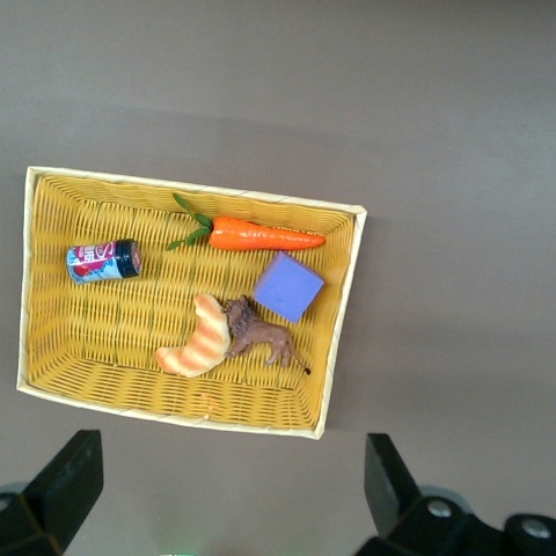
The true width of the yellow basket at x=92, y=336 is 38 centimeters.
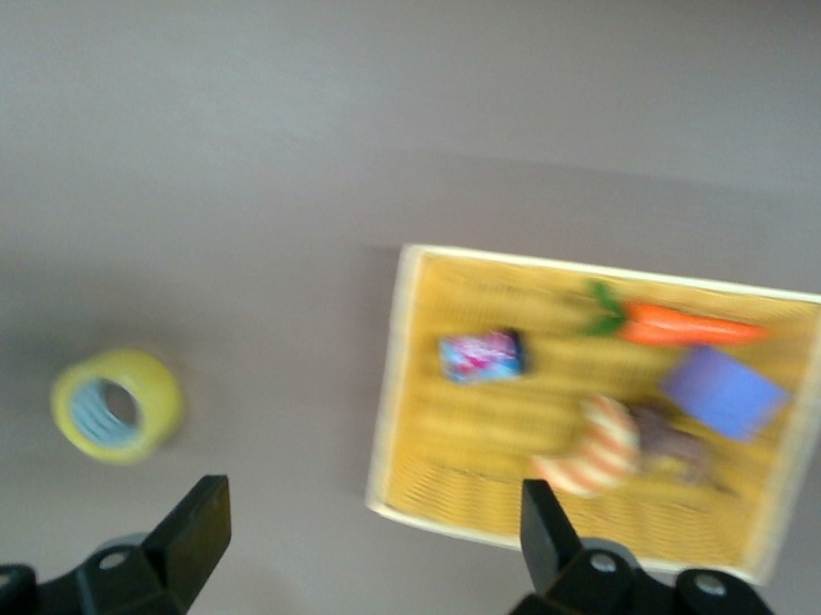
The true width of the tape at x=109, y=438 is 13 centimeters.
